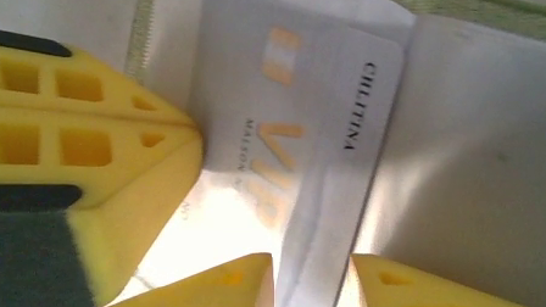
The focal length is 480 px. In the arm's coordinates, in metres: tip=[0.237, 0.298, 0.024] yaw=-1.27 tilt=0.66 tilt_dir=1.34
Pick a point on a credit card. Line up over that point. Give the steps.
Credit card: pixel (323, 152)
Where the gripper would land: (343, 255)
Gap right in the picture: about -0.006 m
Gap up in the picture: about 0.022 m
Picture right, in the arm's axes = (cos(yaw), sin(yaw)) = (cos(-1.27), sin(-1.27)) = (0.296, -0.955)
Picture up, in the arm's axes = (-sin(yaw), cos(yaw)) = (0.955, 0.296)
Move = gap right * picture right + gap up * picture up = -0.006 * (0.296, -0.955) + 0.022 * (0.955, 0.296) = (0.019, 0.012) m
Target = tip + move = (0.237, 0.298) + (0.019, 0.012) = (0.256, 0.310) m
Distance to move = sqrt(0.019^2 + 0.012^2) = 0.022 m
Lined up before the move (within 0.02 m)? 0.022 >= 0.02, so no
